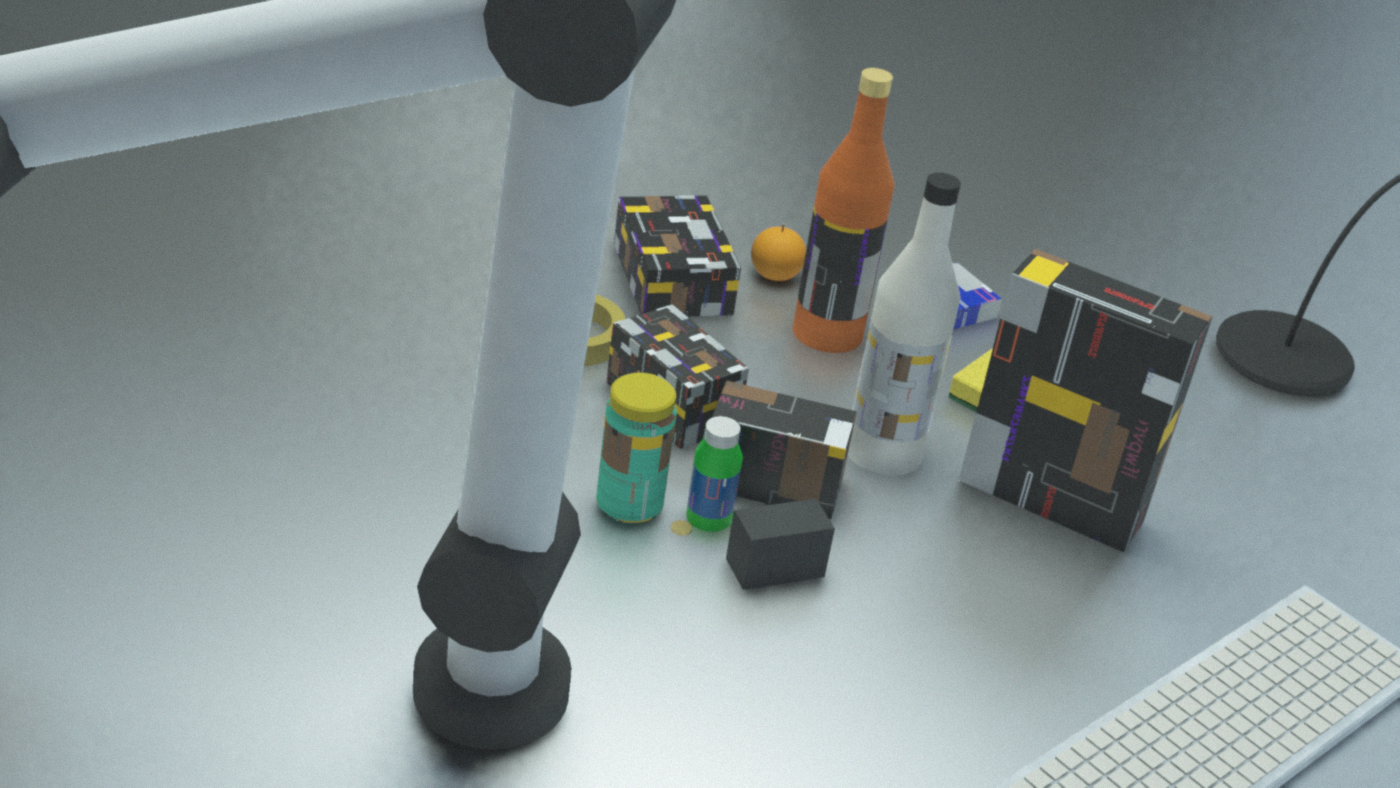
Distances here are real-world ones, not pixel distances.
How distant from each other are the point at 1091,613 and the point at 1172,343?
0.821 feet

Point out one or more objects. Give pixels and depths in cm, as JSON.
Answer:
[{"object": "block", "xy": [779, 543], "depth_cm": 156.7}]

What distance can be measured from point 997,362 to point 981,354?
0.273m

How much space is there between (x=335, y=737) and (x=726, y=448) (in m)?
0.424

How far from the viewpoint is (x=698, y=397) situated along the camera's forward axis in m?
1.714

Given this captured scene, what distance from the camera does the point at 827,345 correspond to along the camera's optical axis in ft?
6.239

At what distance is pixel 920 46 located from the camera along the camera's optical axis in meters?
2.568

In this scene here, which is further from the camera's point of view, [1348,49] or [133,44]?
[1348,49]

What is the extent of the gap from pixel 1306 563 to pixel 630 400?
2.174 feet

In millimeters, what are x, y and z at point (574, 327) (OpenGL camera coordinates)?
(-83, 44, -1211)

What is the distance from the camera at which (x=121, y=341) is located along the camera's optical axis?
177.4 centimetres

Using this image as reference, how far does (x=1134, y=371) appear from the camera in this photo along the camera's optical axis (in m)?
1.598

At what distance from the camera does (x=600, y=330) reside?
1.889m

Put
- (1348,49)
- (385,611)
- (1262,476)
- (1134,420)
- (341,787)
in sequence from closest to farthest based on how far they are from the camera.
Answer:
(341,787)
(385,611)
(1134,420)
(1262,476)
(1348,49)

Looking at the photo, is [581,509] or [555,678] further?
[581,509]

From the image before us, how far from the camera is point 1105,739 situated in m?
1.466

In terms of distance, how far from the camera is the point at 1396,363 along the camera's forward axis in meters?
2.025

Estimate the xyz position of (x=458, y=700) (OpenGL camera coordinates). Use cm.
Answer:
(-18.4, -23.4, -139.1)
